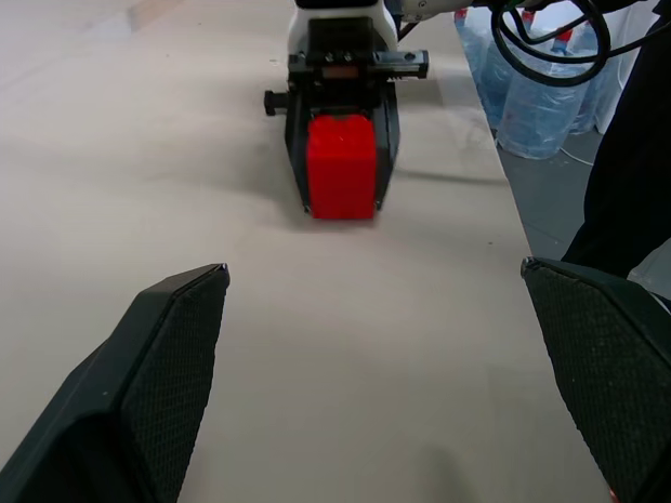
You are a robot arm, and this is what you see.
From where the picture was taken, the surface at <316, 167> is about 19.7 cm away.
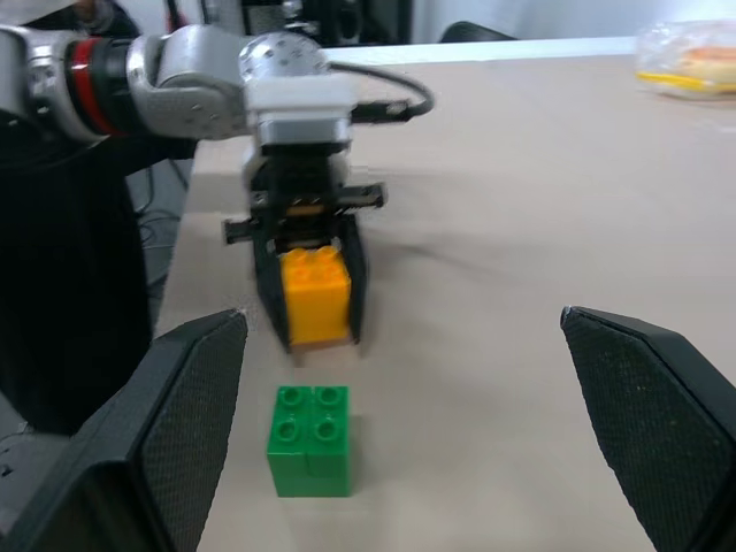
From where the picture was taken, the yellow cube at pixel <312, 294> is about 22.7 cm away.
